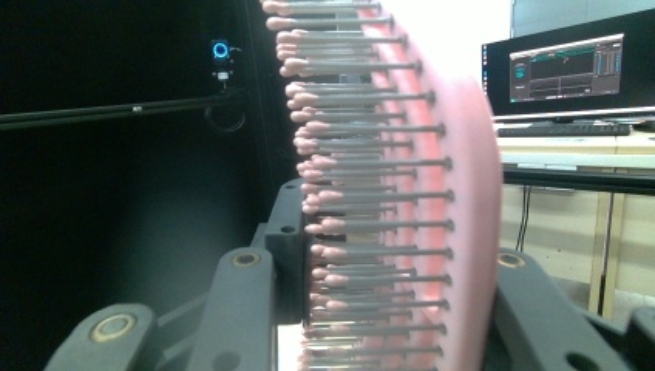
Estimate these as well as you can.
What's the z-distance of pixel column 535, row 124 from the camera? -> 1.43 m
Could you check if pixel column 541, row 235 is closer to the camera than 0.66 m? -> Nope
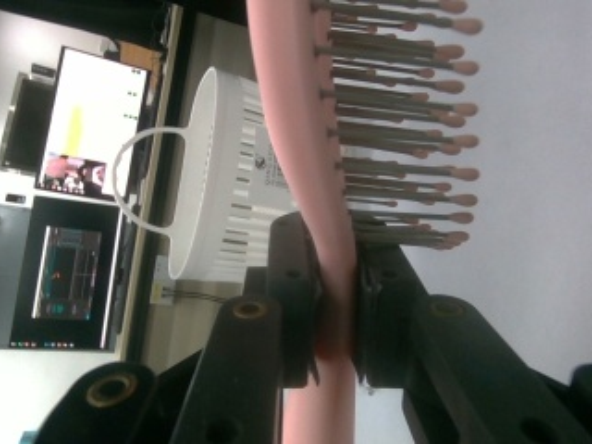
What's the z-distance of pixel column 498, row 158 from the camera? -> 0.18 m
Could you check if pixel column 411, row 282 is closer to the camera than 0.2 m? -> Yep
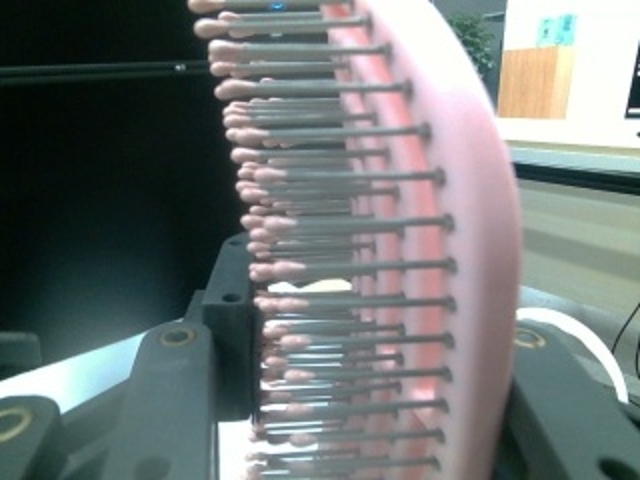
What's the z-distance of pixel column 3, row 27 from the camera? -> 0.97 m
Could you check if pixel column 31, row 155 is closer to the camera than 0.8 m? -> Nope
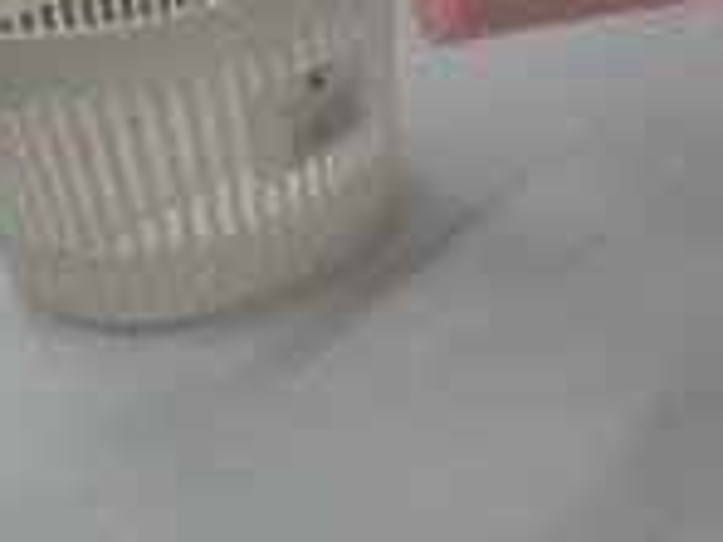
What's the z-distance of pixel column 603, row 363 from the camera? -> 0.30 m
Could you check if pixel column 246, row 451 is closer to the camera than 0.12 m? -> Nope
